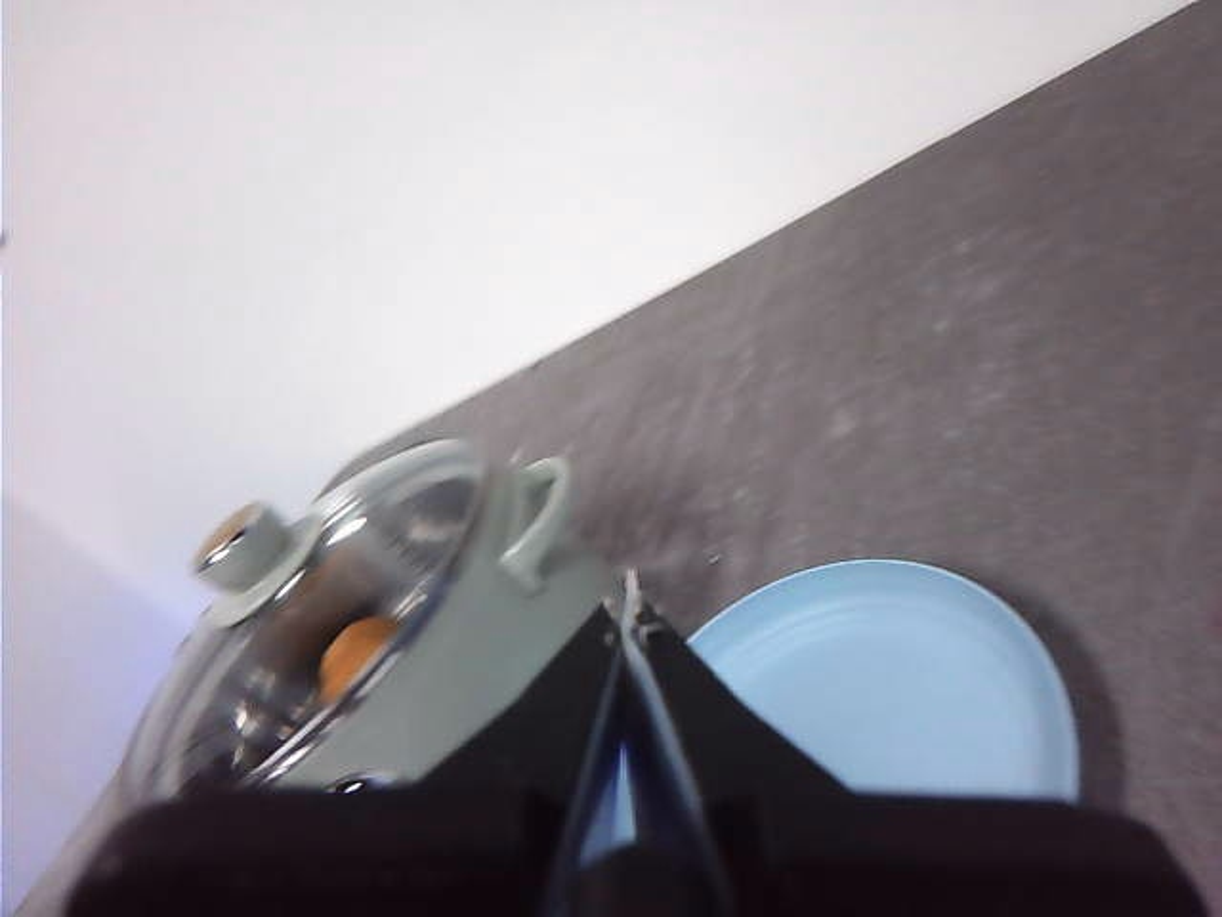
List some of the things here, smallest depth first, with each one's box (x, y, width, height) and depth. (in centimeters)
- light blue plate: [691, 560, 388, 240], 35.4 cm
- orange object: [319, 617, 78, 86], 44.9 cm
- pot with glass lid: [120, 439, 499, 363], 44.9 cm

